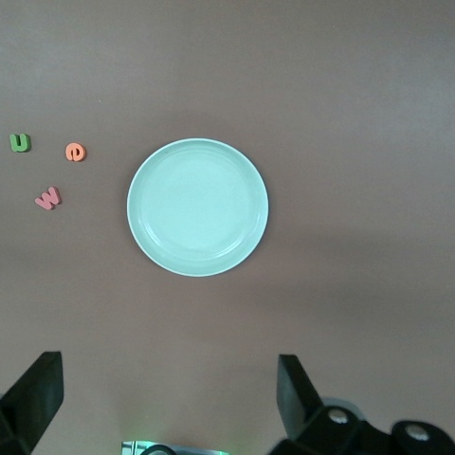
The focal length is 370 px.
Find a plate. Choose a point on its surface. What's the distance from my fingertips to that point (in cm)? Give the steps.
Where the fingertips would meet: pixel (173, 362), depth ≈ 16.4 cm
Plate: pixel (198, 203), depth ≈ 53.6 cm
Forward = object depth - fingertip depth = 53.6 - 16.4 = 37.2 cm
Right of the fingertips ≈ 1.2 cm
Down from the fingertips ≈ -9.7 cm
Total distance = √(forward² + right² + down²) = √(37.2² + 1.2² + (-9.7)²) = 38.5 cm
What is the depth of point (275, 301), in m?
0.58
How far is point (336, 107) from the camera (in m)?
0.50
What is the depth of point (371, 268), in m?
0.56
